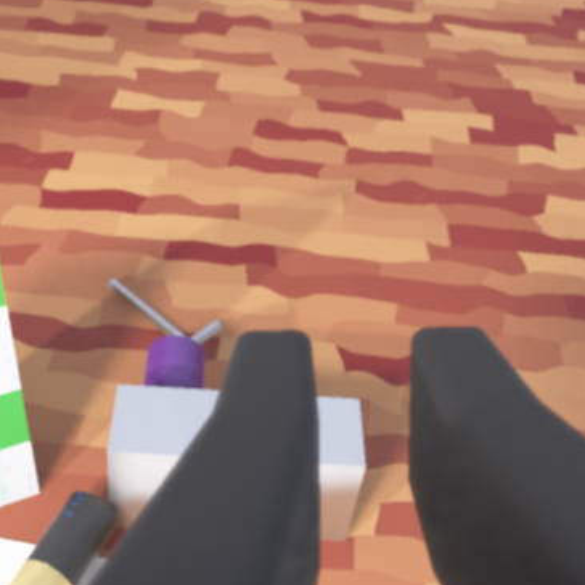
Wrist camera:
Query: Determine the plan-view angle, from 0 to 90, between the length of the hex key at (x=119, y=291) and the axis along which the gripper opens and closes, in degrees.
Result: 44 degrees
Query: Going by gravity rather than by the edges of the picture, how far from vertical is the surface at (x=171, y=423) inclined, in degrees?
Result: 90 degrees
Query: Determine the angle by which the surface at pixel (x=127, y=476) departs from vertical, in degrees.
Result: 0 degrees
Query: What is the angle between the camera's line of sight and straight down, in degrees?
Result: 46 degrees
